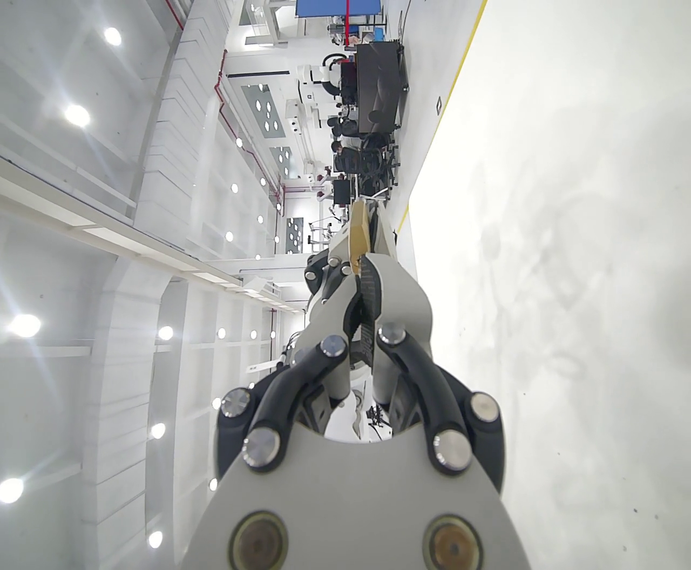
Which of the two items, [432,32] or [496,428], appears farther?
[432,32]

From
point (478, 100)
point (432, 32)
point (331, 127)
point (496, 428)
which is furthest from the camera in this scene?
point (331, 127)

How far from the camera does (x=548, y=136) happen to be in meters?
0.209

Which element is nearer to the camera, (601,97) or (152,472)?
(601,97)

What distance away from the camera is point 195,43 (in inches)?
144.89

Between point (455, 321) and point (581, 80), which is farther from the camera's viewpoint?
point (455, 321)

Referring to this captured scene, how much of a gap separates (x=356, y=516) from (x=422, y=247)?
0.578 metres

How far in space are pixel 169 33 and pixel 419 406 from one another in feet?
18.918

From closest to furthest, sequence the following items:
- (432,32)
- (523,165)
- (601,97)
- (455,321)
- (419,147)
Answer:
1. (601,97)
2. (523,165)
3. (455,321)
4. (432,32)
5. (419,147)

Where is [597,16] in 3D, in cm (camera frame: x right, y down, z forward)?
(16.6, -16.8, 14.6)

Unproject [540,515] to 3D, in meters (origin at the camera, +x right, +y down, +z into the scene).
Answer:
(0.191, 0.244, 0.228)

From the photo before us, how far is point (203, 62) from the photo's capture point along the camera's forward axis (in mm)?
3885

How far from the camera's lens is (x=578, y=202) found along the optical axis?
18.3 centimetres

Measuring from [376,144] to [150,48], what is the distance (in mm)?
3568

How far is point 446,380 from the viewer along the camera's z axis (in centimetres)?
8.0

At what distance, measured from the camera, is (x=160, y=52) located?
3458mm

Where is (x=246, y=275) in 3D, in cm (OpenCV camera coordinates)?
(-193.7, 9.4, 498.1)

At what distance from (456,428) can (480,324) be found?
32.9cm

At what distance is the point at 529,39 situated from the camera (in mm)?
215

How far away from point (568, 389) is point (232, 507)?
0.844 feet

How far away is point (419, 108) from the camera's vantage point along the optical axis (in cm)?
281.1

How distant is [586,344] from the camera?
18.2 centimetres

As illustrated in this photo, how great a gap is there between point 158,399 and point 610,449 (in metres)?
4.565
